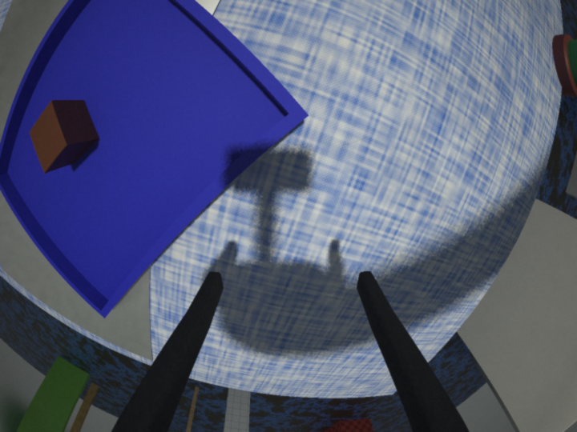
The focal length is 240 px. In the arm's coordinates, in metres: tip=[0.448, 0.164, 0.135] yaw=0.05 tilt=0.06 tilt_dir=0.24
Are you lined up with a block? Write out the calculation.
Block: at (62, 134)
Where the gripper would land: (284, 228)
Gap right in the picture: about -0.143 m
Gap up in the picture: about 0.087 m
Picture right, in the arm's axes = (cos(yaw), sin(yaw)) = (cos(0.05), sin(0.05)) = (0.999, 0.050)
Picture up, in the arm's axes = (-sin(yaw), cos(yaw)) = (-0.050, 0.999)
Move = gap right * picture right + gap up * picture up = -0.143 * (0.999, 0.050) + 0.087 * (-0.050, 0.999) = (-0.147, 0.080) m
Goal = tip + move = (0.448, 0.164) + (-0.147, 0.080) = (0.301, 0.244) m
Distance to move = sqrt((-0.147)^2 + 0.080^2) = 0.167 m
Lined up (within 0.02 m)? 0.167 >= 0.02, so no
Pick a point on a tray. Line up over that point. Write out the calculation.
Tray: at (145, 130)
Where the gripper would land: (284, 228)
Gap right in the picture: about -0.095 m
Gap up in the picture: about 0.079 m
Picture right, in the arm's axes = (cos(yaw), sin(yaw)) = (cos(0.05), sin(0.05)) = (0.999, 0.050)
Picture up, in the arm's axes = (-sin(yaw), cos(yaw)) = (-0.050, 0.999)
Move = gap right * picture right + gap up * picture up = -0.095 * (0.999, 0.050) + 0.079 * (-0.050, 0.999) = (-0.099, 0.074) m
Goal = tip + move = (0.448, 0.164) + (-0.099, 0.074) = (0.349, 0.238) m
Distance to move = sqrt((-0.099)^2 + 0.074^2) = 0.124 m
Lined up to begin with (within 0.02 m)? 0.124 >= 0.02, so no
